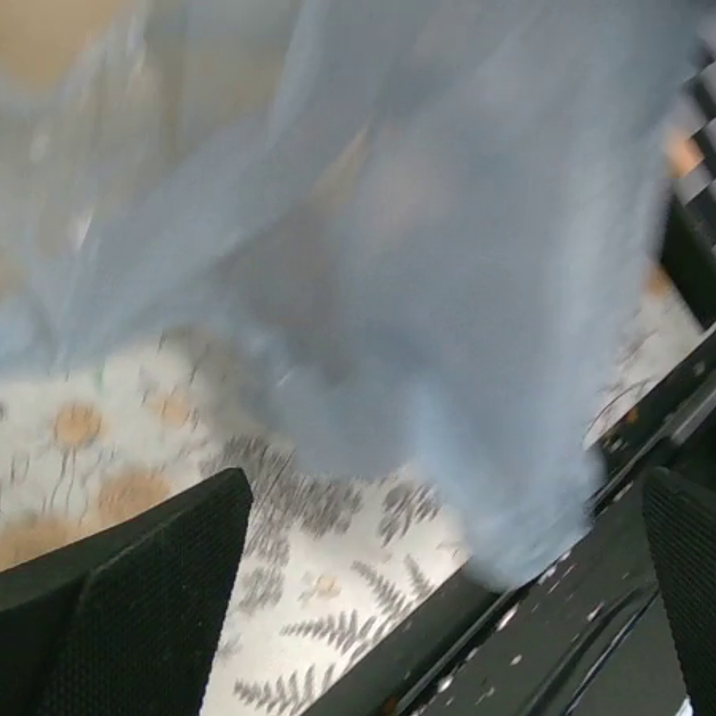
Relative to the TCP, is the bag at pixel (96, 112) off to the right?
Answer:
no
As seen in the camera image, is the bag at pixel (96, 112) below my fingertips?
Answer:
no
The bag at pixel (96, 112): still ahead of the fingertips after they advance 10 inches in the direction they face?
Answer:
no
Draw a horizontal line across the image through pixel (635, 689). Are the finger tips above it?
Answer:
yes
